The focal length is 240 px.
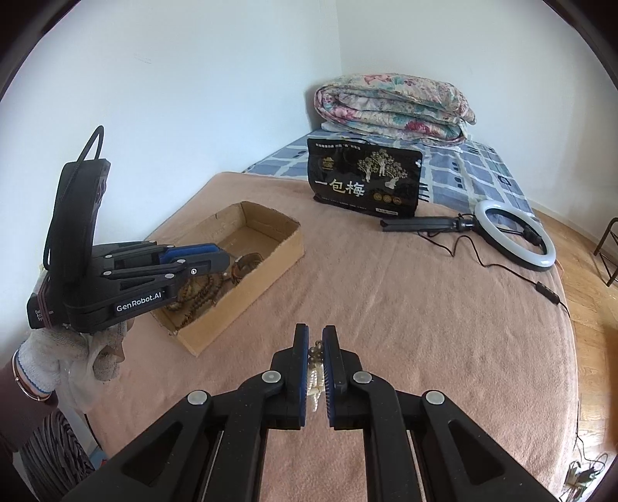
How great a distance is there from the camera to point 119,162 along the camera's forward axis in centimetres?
37.3

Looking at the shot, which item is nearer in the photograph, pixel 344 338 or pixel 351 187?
pixel 344 338

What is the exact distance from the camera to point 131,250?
0.555 ft

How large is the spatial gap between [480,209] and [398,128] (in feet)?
2.22

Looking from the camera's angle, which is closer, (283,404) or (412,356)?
(283,404)

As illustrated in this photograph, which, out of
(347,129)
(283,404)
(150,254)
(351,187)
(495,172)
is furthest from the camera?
(347,129)

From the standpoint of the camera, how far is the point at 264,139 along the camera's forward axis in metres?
0.81

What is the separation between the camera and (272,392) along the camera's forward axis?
68mm

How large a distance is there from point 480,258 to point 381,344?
27.7 centimetres

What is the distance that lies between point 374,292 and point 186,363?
292mm

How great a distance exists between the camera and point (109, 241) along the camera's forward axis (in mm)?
414

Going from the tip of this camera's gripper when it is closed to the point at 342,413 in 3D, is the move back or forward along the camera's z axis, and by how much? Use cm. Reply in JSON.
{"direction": "back", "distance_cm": 6.9}

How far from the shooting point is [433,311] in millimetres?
309

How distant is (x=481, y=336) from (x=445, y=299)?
0.273ft

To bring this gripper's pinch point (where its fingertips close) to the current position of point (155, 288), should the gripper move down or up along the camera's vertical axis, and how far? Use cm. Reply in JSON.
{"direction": "up", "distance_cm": 2.4}

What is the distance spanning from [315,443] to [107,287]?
244 mm

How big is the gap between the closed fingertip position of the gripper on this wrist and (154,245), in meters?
0.18

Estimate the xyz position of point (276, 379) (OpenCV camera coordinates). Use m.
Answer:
(-0.011, 0.037, 0.072)

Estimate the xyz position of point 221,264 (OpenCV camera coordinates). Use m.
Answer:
(-0.079, -0.003, 0.201)

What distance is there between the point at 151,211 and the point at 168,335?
1.224ft

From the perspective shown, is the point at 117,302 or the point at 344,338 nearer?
the point at 117,302

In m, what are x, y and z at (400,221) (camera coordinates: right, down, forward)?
(0.172, -0.089, 0.426)

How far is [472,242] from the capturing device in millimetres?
392

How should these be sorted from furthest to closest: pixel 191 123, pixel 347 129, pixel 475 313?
pixel 347 129
pixel 191 123
pixel 475 313

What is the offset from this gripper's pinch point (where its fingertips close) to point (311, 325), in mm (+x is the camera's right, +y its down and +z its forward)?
(0, 41, 186)

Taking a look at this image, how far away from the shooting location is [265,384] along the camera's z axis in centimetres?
6.9

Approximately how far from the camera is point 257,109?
71.1 cm
